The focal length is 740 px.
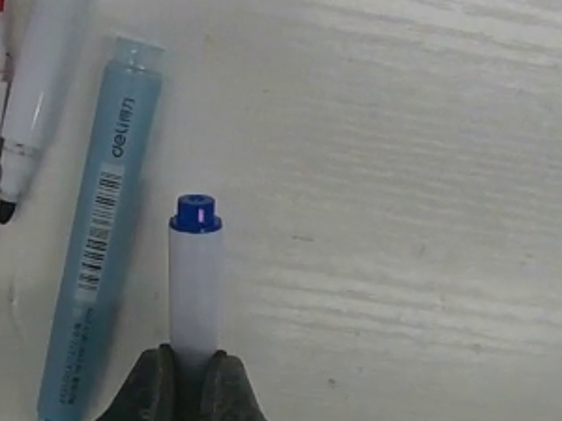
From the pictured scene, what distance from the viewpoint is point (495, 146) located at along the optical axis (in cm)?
16.5

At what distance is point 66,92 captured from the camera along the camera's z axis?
0.476ft

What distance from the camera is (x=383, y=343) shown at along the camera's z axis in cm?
17.2

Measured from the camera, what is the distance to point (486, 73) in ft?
0.528

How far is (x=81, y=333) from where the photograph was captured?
0.149m

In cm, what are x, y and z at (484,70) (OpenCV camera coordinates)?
(4.2, -2.9, 16.1)

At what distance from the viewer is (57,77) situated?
140 millimetres

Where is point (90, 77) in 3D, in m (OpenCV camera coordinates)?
(-0.038, -0.026, 0.145)

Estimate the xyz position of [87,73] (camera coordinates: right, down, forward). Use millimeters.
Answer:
(-38, -27, 145)

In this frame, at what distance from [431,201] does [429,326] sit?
0.099 feet

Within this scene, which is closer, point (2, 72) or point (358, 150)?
point (2, 72)

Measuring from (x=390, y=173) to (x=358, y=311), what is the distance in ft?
0.106

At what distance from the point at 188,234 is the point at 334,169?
0.042 metres

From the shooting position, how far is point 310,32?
152 millimetres

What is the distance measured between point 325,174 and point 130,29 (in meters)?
0.050

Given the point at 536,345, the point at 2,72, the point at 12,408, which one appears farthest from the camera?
the point at 536,345

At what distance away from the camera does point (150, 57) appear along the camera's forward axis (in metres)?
0.147

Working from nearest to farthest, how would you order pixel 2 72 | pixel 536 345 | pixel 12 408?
pixel 2 72, pixel 12 408, pixel 536 345

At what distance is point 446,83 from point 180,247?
68 millimetres

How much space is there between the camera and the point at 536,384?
18.2cm

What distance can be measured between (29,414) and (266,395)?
0.180 ft

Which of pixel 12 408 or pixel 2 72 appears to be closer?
pixel 2 72
